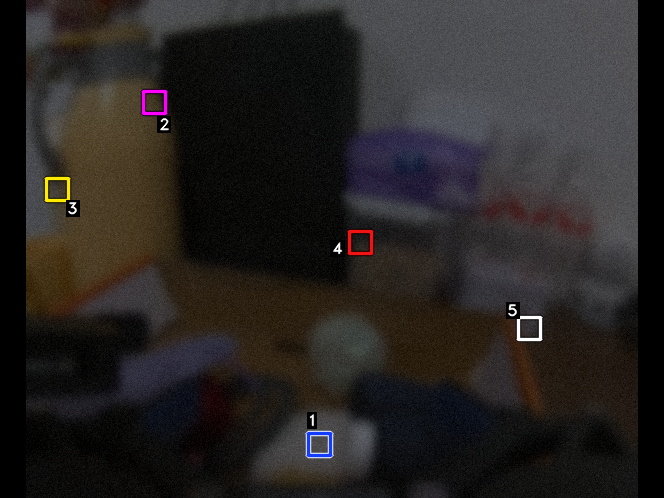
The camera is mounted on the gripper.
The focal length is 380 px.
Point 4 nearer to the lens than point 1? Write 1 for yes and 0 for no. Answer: 0
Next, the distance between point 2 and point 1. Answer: Approx. 14.1 inches.
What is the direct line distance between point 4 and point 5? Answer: Approx. 8.6 inches.
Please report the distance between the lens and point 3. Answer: Approx. 16.7 inches.
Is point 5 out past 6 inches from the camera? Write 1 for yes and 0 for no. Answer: 1
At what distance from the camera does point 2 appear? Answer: Approx. 13.6 inches.
